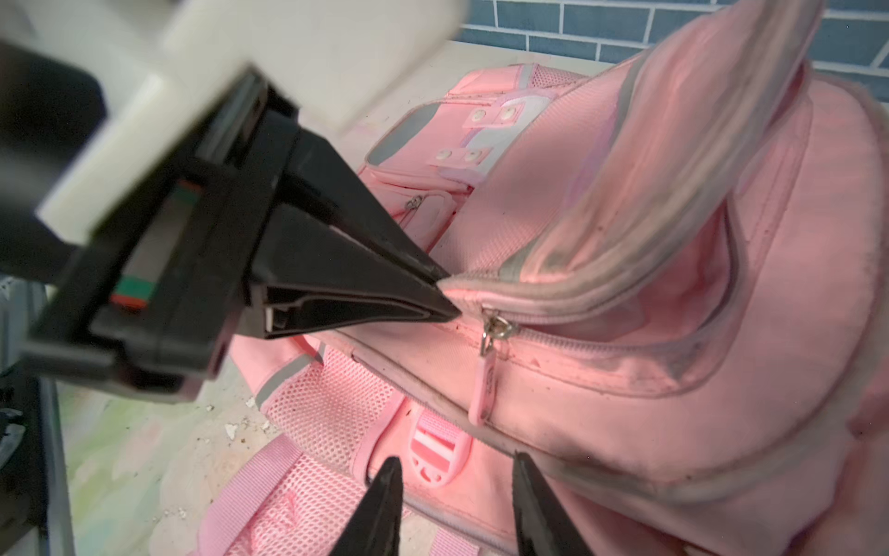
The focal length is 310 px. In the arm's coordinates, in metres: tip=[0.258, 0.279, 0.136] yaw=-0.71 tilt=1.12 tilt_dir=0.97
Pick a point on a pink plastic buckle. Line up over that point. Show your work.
Pink plastic buckle: pixel (435, 445)
Going straight down, the gripper lands at: (470, 488)
Gap right in the image ≈ -0.014 m
Gap up in the image ≈ 0.015 m
Image right, in the arm's axes = (cos(yaw), sin(yaw)) = (cos(-0.71), sin(-0.71)) = (0.758, -0.652)
Image up, in the arm's axes = (-sin(yaw), cos(yaw)) = (0.652, 0.758)
Move = gap right × image right + gap up × image up = -0.014 × (0.758, -0.652) + 0.015 × (0.652, 0.758) = (-0.001, 0.020) m
New position = tip + move = (0.258, 0.279) + (-0.001, 0.020) = (0.257, 0.299) m
Length of the move = √((-0.001)² + 0.020²) = 0.02002 m
Lined up before the move (within 0.02 m)? 0.02002 ≥ 0.02, so no
